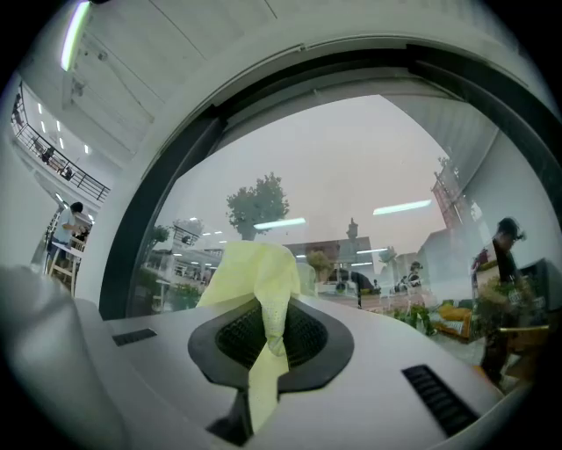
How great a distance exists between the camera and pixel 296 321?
3.07 inches

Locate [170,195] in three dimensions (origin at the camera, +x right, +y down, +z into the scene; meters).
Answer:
(-0.544, -0.146, 0.553)

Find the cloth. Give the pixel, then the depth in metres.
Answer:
(259, 272), 0.080 metres

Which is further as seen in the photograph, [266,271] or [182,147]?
[182,147]

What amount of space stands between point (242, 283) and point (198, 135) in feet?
3.510

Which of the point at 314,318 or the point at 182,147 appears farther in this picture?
the point at 182,147

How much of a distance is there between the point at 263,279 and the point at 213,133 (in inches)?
47.37

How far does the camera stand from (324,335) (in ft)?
0.212

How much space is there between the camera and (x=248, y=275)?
0.259 feet

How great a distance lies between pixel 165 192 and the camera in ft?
1.766

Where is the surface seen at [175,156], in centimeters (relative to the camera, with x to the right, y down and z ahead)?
(-58.4, -38.2, 58.9)

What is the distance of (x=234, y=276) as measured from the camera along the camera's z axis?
0.257 ft

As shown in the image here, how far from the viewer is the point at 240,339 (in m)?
0.073

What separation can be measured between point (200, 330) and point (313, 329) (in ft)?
0.238

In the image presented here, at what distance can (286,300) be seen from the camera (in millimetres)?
79

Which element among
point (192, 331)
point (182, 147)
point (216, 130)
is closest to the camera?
point (192, 331)

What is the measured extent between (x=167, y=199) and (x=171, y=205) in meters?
0.061

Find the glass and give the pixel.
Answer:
(351, 192)

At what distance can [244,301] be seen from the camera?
79 mm
